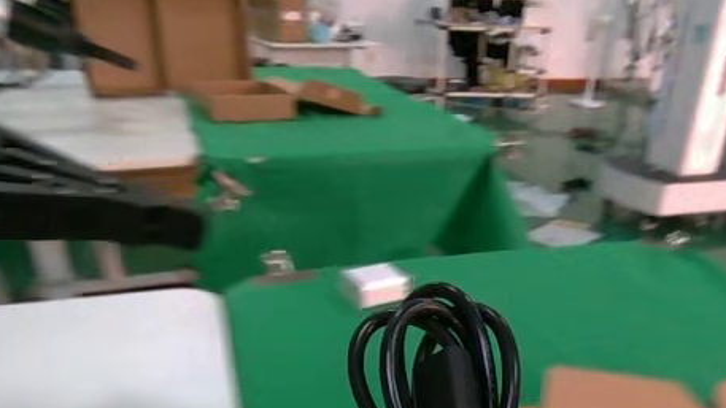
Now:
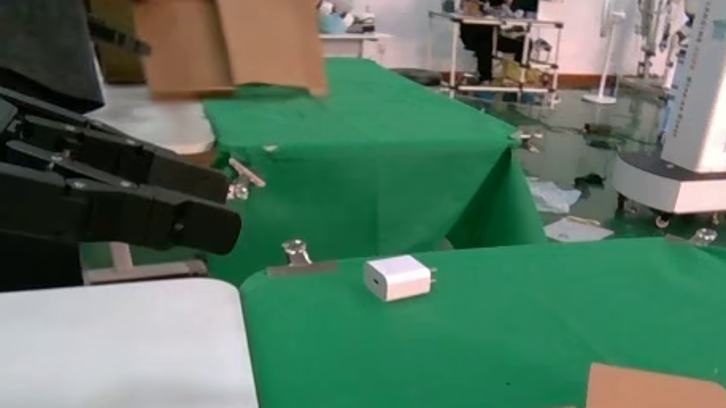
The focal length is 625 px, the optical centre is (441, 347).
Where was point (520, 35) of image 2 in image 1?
[506, 41]
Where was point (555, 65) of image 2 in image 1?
[542, 70]
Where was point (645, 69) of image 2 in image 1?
[632, 72]
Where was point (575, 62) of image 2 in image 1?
[563, 67]
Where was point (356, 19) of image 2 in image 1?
[343, 28]
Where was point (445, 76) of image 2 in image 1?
[432, 83]
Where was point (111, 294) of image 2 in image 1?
[101, 306]
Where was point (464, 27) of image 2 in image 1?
[452, 34]
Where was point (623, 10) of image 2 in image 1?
[610, 14]
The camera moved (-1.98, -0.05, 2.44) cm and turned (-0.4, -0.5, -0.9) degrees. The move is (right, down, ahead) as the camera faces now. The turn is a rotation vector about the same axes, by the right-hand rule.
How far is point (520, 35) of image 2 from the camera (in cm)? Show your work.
In image 1: (506, 41)
Lens distortion: small
Without the rotation = (506, 41) rotated by (0.4, 0.5, 0.9) degrees = (517, 36)
Parallax in x = 517 − 520 = -3 px, too small to triangulate
Depth by eye ≈ 551.3 cm
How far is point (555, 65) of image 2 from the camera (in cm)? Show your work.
In image 1: (542, 70)
Lens distortion: small
Without the rotation = (542, 70) rotated by (0.4, 0.5, 0.9) degrees = (552, 66)
Parallax in x = 552 − 555 = -3 px, too small to triangulate
Depth by eye ≈ 578.0 cm
